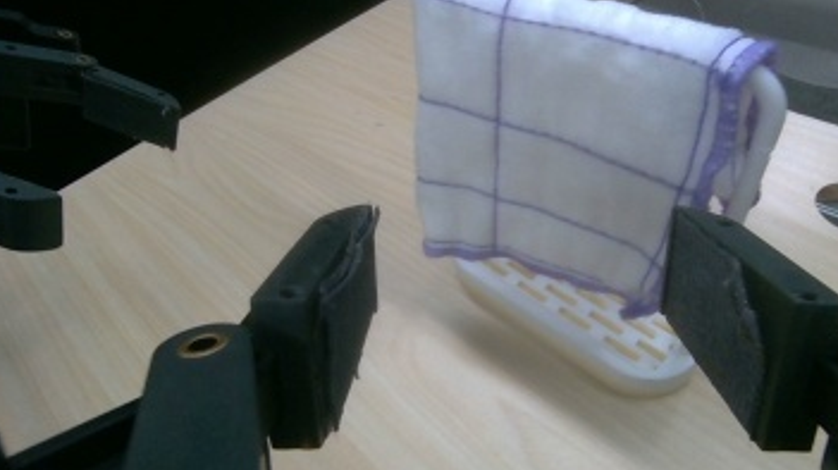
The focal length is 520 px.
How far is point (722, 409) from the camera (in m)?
0.274
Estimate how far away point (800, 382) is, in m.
0.070
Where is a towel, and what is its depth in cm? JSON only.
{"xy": [586, 113], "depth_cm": 19.4}
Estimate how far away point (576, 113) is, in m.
0.196
